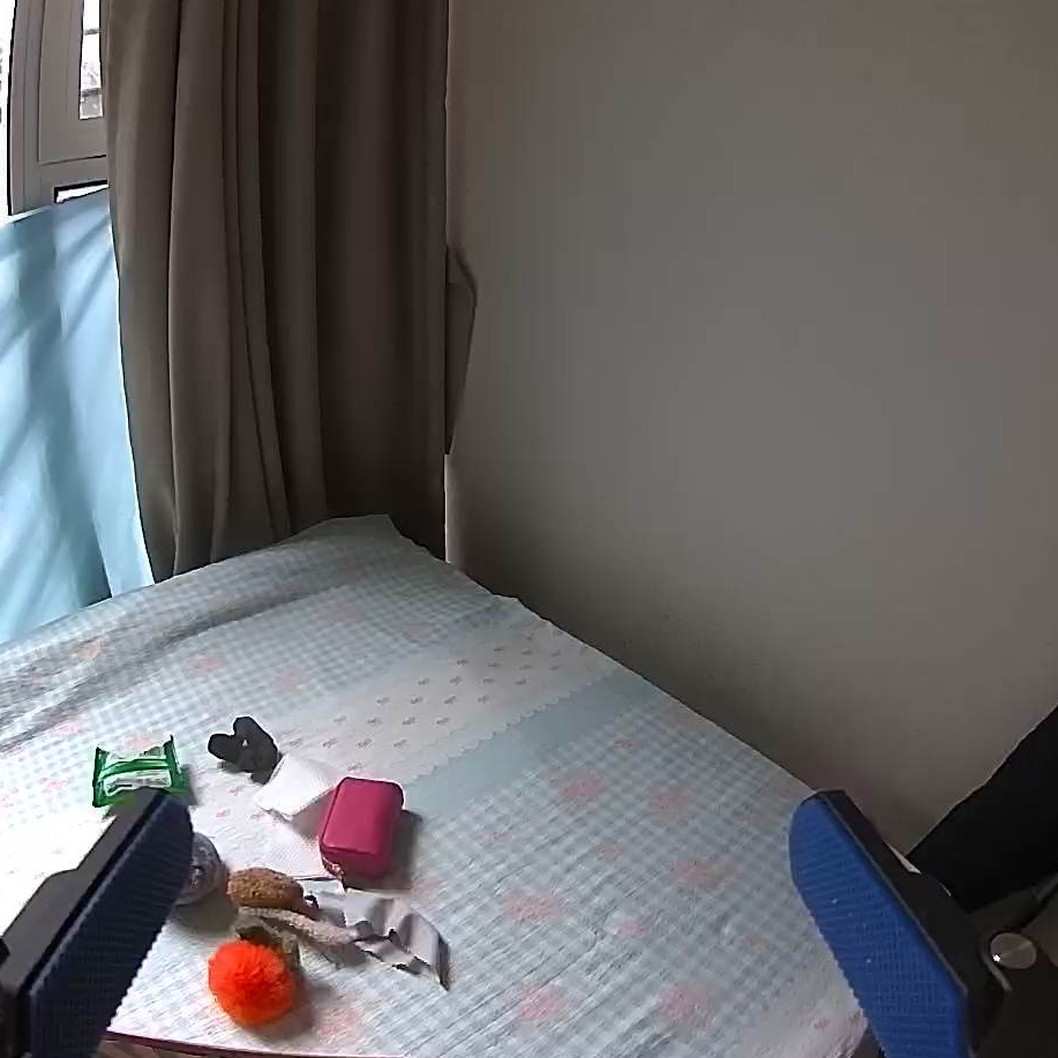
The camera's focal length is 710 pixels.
**After a horizontal flip (left swapped with right), which half of the image would the grey cloth at column 295, row 316 be in, left or right?**
right

**To get the green packet at column 115, row 774 sliding away from the pink pouch, which side of it do I hit, left or right, camera view?**
right

**Measuring x from the photo's centre, increasing to the left, is the grey cloth at column 295, row 316's horizontal error negative or positive?**
positive

**If this photo were mirrored left-to-right, would the pink pouch then appear to the right of the green packet at column 115, row 774?**
no

